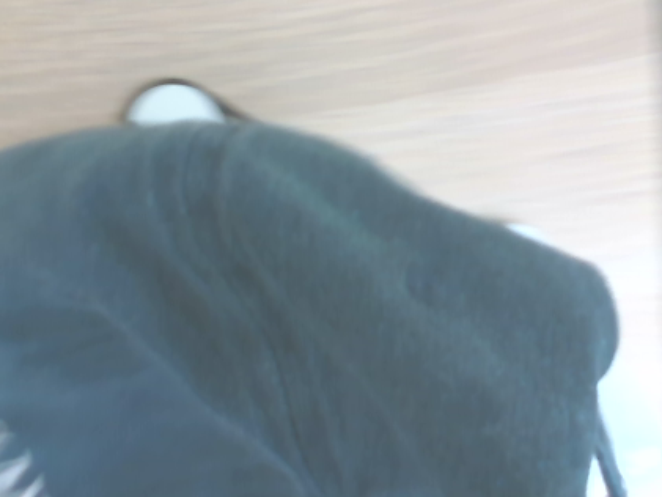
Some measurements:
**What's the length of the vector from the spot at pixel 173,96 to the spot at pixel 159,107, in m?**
0.006 m.

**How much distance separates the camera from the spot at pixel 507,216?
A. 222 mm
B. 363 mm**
B. 363 mm

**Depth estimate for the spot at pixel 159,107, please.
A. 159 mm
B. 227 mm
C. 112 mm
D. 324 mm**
D. 324 mm

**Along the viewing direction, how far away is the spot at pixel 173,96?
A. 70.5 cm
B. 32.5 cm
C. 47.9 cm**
B. 32.5 cm

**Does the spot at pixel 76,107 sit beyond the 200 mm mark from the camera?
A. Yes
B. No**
A. Yes

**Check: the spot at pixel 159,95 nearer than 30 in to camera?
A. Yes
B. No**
A. Yes

